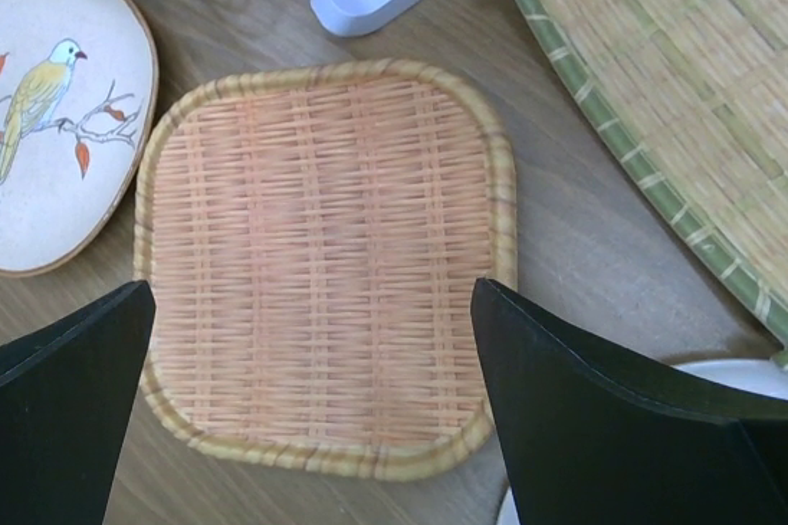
left/right distance from the fingertips to the pale plate at <761, 377>
Roughly is fine. Tell me briefly. Answer: Around 7 inches to the right.
right shift needed to reach the bird plate at <32, 85>? Reply YES or NO. Answer: NO
Estimate how much forward motion is left before the fingertips draw even with the orange woven plate at <325, 209>. Roughly is fine. Tell me briefly. Answer: Something like 4 inches.
how far in front of the tool tip is the bird plate at <32, 85>, along the approach
Roughly is fine. Tell me briefly. Answer: 9 inches forward.
